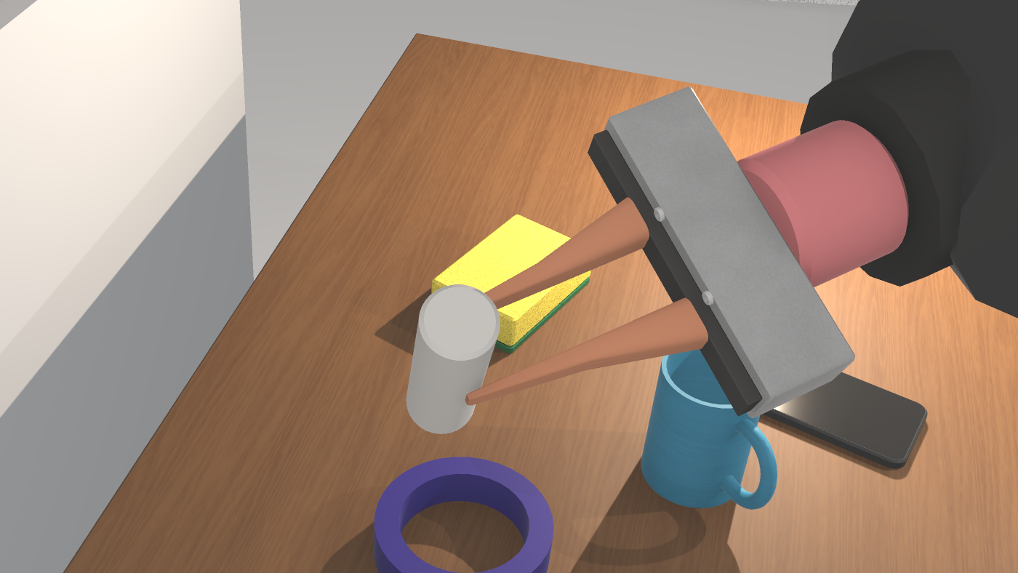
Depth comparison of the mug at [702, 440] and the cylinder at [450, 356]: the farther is the mug.
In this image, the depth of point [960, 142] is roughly 43.2 centimeters.
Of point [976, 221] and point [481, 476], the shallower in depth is point [976, 221].
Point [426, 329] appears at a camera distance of 38.0 centimeters.
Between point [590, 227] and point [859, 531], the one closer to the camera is point [590, 227].
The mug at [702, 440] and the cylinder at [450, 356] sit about 41.5 centimeters from each other.
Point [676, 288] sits 43.7 centimeters from the camera.
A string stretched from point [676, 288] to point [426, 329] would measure 10.0 centimeters.
